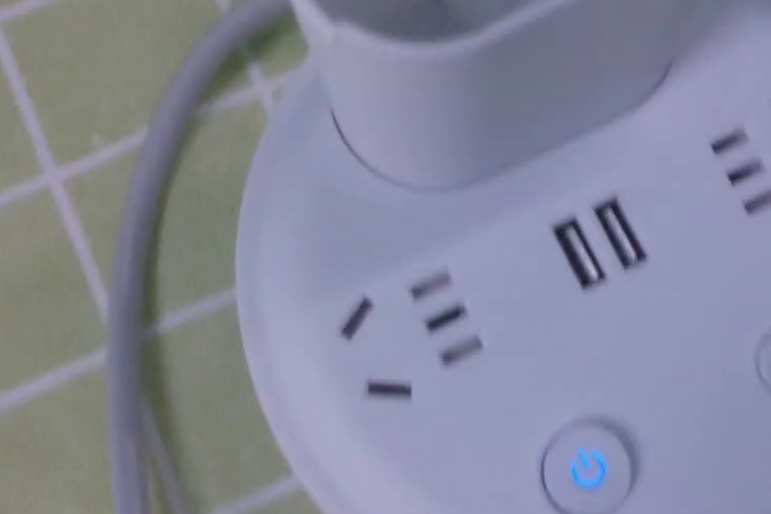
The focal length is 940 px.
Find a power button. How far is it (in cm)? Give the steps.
Location: (588, 462)
Edges: (542, 472), (632, 472)
Size in pixels = 632 - 542 = 90 px
Physical size: about 1.5 cm
Distance from the camera = focal length * physical size / size in pixels = 940 * 1.5 / 90 = 15.7 cm
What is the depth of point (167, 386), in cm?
18.7
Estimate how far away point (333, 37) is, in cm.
12.0
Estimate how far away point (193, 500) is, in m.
0.183
